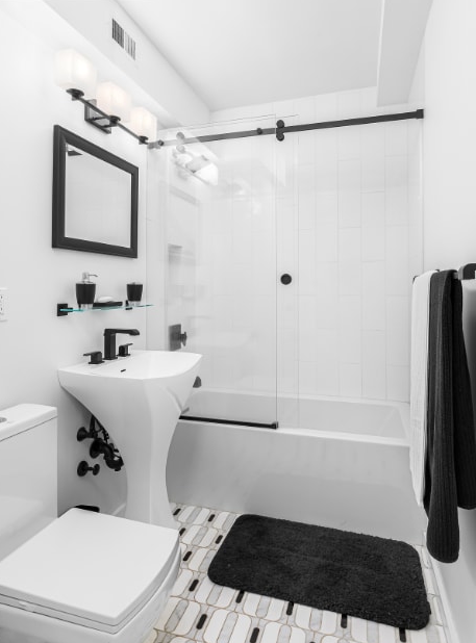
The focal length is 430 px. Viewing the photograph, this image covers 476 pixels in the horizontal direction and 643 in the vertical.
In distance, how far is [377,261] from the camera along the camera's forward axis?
2.79m

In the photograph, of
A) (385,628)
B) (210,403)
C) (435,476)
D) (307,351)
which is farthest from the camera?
(307,351)

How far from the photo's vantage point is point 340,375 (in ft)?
9.45

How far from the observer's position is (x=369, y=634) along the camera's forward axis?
1.51m

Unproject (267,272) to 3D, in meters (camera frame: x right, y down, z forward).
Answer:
(0.17, -0.28, 2.42)

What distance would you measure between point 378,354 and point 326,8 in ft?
6.43

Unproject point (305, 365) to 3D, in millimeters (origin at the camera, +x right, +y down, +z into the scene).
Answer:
(470, 308, 2954)

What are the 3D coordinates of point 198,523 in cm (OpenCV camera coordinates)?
(-20, 104, 219)

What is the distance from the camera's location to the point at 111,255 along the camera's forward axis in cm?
224

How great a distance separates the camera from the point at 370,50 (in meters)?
2.43

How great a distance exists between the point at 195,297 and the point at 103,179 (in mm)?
810

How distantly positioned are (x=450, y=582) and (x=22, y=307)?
1873 millimetres

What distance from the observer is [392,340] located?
2.76 metres

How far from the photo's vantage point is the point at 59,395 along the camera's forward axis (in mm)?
1846

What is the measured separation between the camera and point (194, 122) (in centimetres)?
288

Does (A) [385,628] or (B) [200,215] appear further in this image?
(B) [200,215]

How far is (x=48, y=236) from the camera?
177cm

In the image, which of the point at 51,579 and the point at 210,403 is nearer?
the point at 51,579

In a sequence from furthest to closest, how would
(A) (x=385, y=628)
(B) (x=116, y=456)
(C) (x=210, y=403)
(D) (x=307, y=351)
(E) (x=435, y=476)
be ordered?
(D) (x=307, y=351) > (C) (x=210, y=403) > (B) (x=116, y=456) > (A) (x=385, y=628) > (E) (x=435, y=476)

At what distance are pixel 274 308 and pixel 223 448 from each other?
0.82 metres

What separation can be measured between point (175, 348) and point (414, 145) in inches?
71.9

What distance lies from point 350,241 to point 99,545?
7.53 ft

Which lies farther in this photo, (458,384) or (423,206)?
(423,206)
